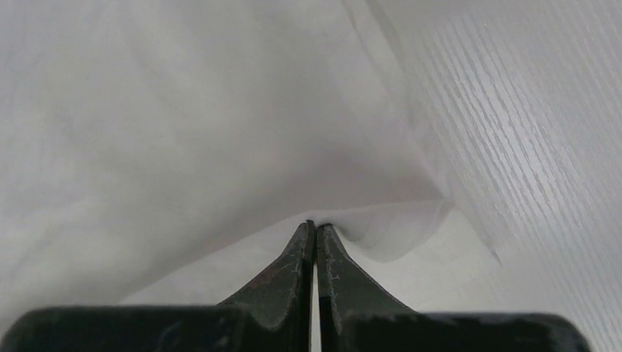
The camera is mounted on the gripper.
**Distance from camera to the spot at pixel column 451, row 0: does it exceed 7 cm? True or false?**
True

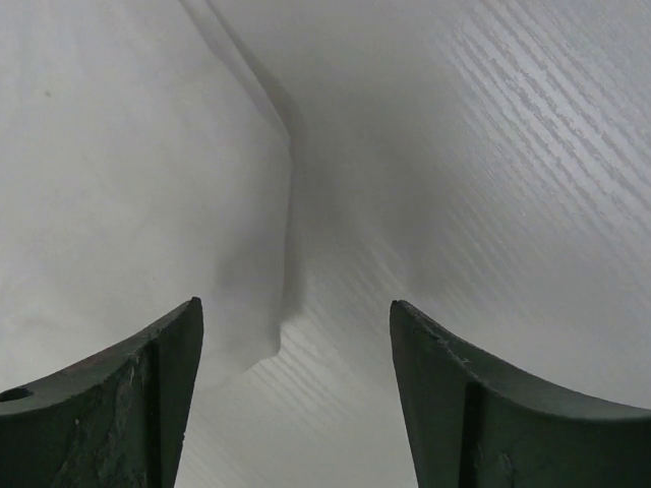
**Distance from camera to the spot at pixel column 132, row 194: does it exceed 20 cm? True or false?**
False

